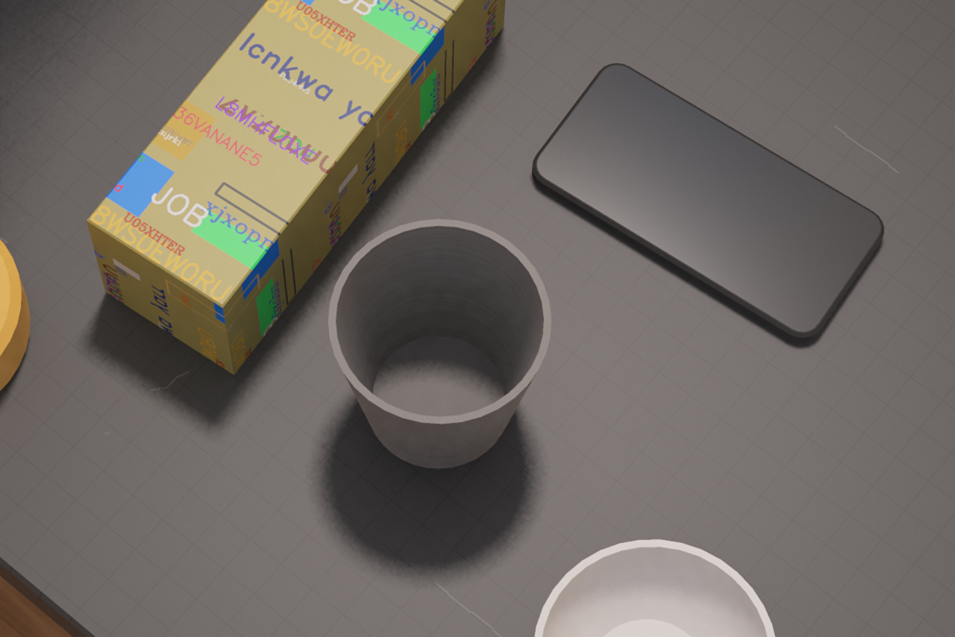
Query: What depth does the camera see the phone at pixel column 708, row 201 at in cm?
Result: Around 114.2 cm.
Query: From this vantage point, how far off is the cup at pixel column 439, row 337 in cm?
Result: Around 111.9 cm.
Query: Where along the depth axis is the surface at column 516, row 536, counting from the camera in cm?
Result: Around 108.8 cm.
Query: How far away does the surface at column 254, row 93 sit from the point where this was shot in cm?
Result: Around 108.6 cm.
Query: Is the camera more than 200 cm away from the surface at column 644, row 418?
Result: Nope.
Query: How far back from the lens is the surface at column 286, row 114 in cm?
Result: Around 108.3 cm.
